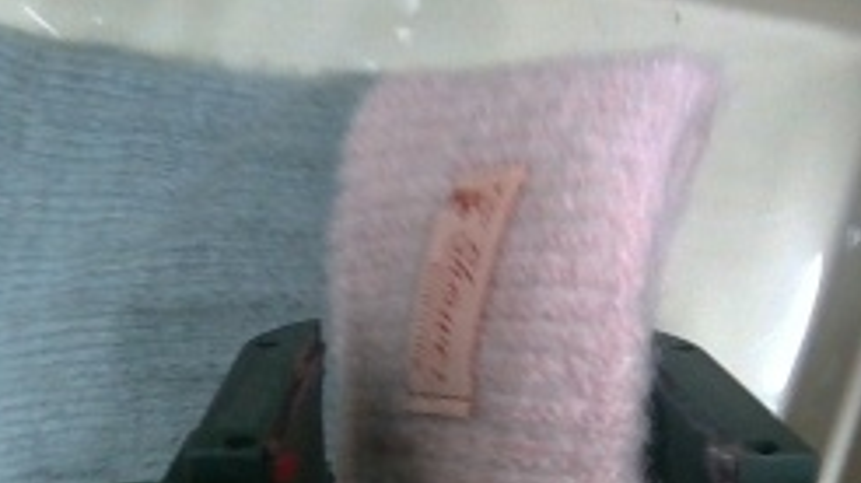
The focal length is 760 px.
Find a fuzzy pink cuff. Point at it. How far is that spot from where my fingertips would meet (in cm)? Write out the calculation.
Where the fingertips would meet: pixel (464, 404), depth ~ 11.2 cm
Fuzzy pink cuff: pixel (512, 428), depth ~ 9.1 cm
Forward = object depth - fingertip depth = 9.1 - 11.2 = -2.1 cm
Right of the fingertips ~ 0.4 cm
Down from the fingertips ~ 0.2 cm
Total distance = sqrt(forward**2 + right**2 + down**2) = sqrt((-2.1)**2 + 0.4**2 + 0.2**2) = 2.1 cm
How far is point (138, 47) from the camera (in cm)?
16.0
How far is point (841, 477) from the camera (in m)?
0.128
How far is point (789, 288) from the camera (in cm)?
13.1
